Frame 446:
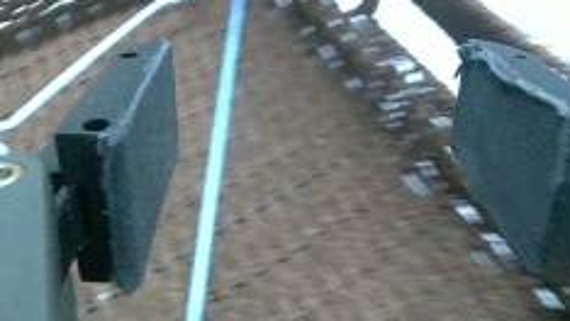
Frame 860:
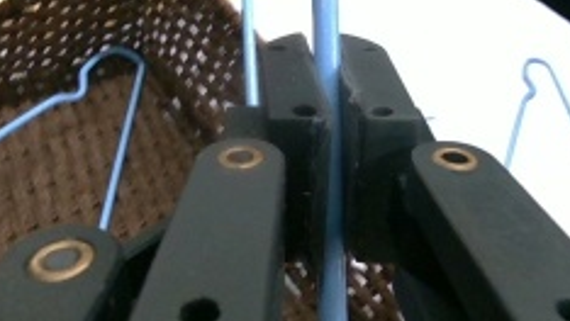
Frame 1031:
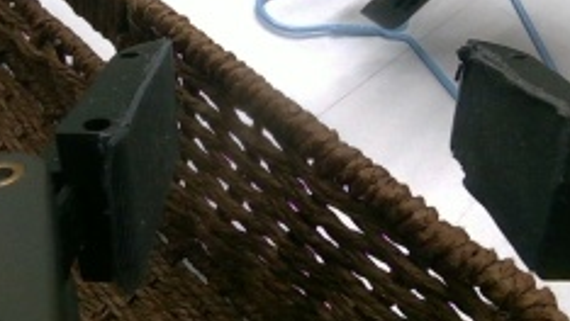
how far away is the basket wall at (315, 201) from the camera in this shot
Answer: 14.6 centimeters.
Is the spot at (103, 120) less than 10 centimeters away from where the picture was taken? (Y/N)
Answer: Y
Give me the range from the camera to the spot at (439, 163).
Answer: The depth is 28.7 centimeters.
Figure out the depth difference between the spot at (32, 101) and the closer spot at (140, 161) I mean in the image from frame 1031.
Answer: Roughly 18.1 centimeters farther from the camera.
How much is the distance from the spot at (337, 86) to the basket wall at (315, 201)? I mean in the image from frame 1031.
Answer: Approximately 17.5 centimeters.
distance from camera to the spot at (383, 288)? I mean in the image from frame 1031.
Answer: The depth is 14.3 centimeters.
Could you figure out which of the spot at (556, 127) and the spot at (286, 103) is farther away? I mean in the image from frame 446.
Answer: It's the spot at (286, 103).
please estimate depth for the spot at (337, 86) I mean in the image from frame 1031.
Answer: Depth: 31.1 centimeters.
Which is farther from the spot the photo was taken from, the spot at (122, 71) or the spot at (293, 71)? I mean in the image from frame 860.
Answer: Looks like the spot at (122, 71).
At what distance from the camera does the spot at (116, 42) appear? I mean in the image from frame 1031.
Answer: Roughly 18.2 centimeters.
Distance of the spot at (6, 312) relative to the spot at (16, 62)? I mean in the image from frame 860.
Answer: Around 34.1 centimeters, point to point.
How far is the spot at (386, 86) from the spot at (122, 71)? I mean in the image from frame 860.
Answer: Roughly 33.4 centimeters.
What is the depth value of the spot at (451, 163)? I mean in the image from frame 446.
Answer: Depth: 26.9 centimeters.
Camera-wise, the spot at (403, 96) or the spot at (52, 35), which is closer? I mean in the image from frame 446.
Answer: The spot at (403, 96), by the look of it.
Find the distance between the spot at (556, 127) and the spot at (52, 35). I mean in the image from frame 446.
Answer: ~31.7 centimeters
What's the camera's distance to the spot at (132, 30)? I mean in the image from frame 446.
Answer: Close to 33.5 centimeters.
